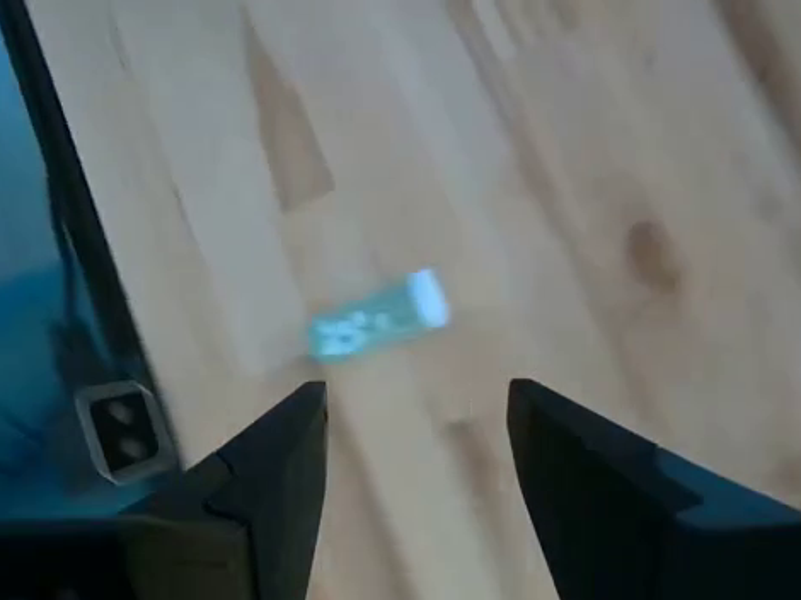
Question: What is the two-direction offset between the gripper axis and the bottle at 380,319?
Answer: 0.8 centimetres left and 3.7 centimetres down

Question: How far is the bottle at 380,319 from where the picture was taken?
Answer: 25.1 centimetres

